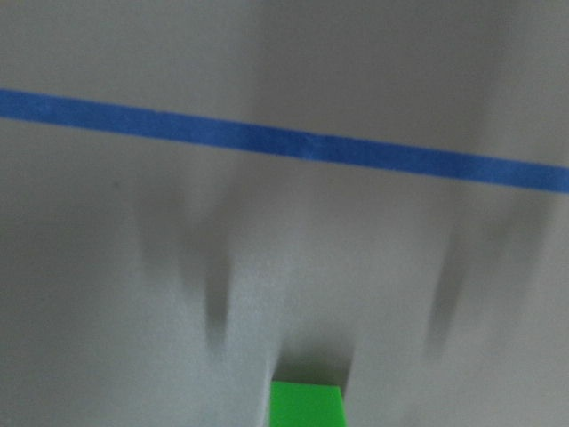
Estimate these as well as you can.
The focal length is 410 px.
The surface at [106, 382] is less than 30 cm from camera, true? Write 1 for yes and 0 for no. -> 1
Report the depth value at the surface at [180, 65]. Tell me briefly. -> The depth is 14.1 cm.
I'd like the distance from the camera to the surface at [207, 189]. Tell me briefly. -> Depth: 15.4 cm.
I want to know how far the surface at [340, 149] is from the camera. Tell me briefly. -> Its depth is about 15.4 cm.
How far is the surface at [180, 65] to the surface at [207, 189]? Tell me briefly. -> Estimated: 4.4 cm.
